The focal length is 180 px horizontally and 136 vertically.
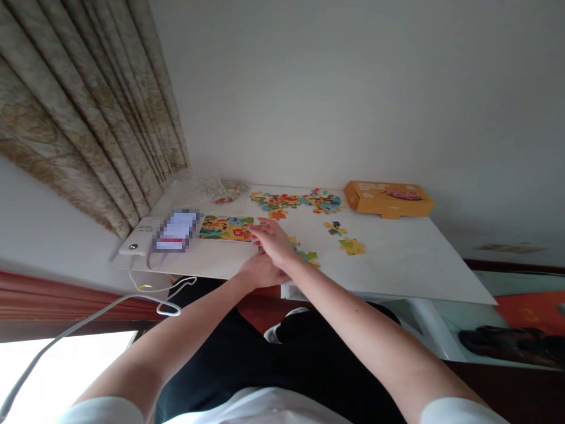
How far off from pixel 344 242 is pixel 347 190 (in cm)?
26.9

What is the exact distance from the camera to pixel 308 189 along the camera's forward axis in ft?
2.398

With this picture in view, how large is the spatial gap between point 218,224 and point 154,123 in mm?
390

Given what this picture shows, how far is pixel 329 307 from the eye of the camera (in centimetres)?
31.7

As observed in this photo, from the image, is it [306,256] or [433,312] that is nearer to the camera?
[306,256]

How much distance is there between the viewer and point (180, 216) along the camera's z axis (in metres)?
0.476

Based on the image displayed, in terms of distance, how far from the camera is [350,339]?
1.007ft

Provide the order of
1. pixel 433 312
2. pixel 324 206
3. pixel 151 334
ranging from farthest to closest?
pixel 433 312 > pixel 324 206 > pixel 151 334

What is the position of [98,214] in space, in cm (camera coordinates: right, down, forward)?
(-41.8, 0.7, 34.7)

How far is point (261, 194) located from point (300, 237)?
0.242m

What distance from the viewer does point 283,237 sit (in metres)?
0.389

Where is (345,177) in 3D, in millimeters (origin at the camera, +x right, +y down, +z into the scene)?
(250, -187, 817)

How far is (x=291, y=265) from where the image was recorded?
343mm

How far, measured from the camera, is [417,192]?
0.707 metres

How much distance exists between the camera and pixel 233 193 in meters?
0.610

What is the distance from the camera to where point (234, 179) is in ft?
2.210

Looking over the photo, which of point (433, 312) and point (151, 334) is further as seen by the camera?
point (433, 312)

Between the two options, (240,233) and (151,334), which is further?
(240,233)

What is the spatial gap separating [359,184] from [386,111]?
0.482 meters

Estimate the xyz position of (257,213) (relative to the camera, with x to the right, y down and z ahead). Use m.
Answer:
(-0.084, 0.007, 0.591)

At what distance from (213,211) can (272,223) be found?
24.8 cm

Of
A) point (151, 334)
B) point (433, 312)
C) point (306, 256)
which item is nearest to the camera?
point (151, 334)

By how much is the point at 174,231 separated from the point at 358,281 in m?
0.491
